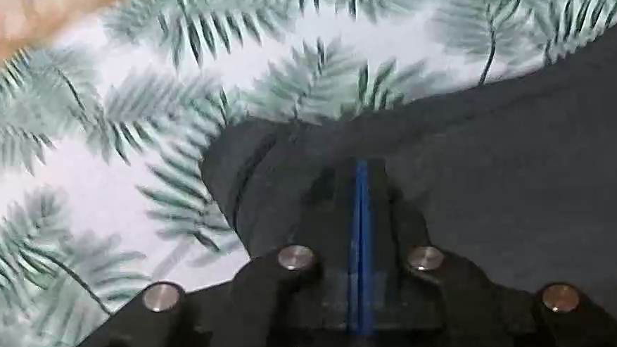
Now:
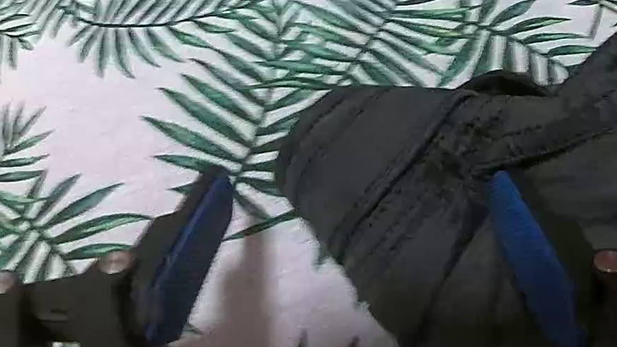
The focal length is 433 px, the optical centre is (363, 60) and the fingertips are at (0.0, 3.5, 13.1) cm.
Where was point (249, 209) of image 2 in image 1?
[207, 243]
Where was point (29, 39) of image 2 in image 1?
[49, 137]
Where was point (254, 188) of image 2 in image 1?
[209, 230]
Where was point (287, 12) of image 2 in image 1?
[230, 99]
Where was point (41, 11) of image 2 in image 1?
[55, 115]
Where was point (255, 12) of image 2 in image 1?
[207, 102]
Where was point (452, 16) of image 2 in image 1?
[355, 84]
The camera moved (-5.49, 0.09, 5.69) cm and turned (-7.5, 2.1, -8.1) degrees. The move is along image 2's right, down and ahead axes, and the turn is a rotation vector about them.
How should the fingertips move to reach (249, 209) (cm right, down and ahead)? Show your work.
Same point in image 1: (207, 243)
Lens distortion: too large to triangulate
Depth: about 13.7 cm
Right of the camera: about -3.9 cm
Down from the camera: about 5.0 cm
From the fingertips = (right, down, depth) - fingertips = (-3.9, 5.0, 13.7) - (0.0, 3.5, 13.1) = (-3.9, 1.5, 0.6) cm
Between the fingers? maybe
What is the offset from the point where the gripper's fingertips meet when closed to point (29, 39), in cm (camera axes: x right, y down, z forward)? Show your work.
Same point in image 1: (49, 137)
Lens distortion: too large to triangulate
Depth: about 18.0 cm
Right of the camera: about -17.8 cm
Down from the camera: about -1.1 cm
From the fingertips = (right, down, depth) - fingertips = (-17.8, -1.1, 18.0) - (0.0, 3.5, 13.1) = (-17.8, -4.6, 4.9) cm
Between the fingers? no
